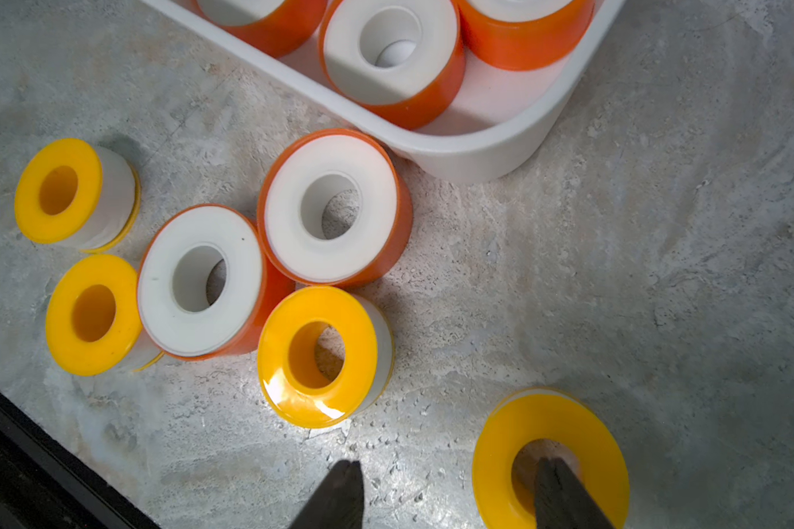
Operator: Need depth of the yellow sealing tape roll near (538,413) from the camera.
(1) 20.4 in
(2) 8.9 in
(3) 13.5 in
(4) 5.9 in
Robot: (4)
Operator: Calculate the tool-frame translation, excluding approach, that aligns the gripper with the white storage box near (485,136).
(1) 0.5 in right / 2.6 in down
(2) 0.5 in right / 2.6 in up
Robot: (2)
Operator: How far to go forward till I'm level with the white storage box?
(1) 2.7 in
(2) 4.4 in
(3) 1.7 in
(4) 1.0 in
Robot: (1)
Operator: left or right of the jaws: the yellow sealing tape roll near (538,413)
(1) right
(2) left
Robot: (1)
